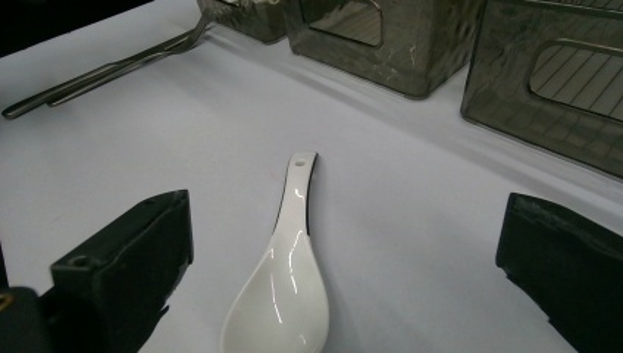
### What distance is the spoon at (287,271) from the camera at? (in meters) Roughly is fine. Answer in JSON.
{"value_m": 0.15}

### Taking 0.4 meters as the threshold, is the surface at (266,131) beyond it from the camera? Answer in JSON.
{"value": false}

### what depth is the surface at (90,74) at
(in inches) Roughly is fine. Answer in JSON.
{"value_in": 13}

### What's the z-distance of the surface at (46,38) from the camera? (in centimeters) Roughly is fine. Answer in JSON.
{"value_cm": 48}

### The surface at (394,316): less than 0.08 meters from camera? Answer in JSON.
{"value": false}

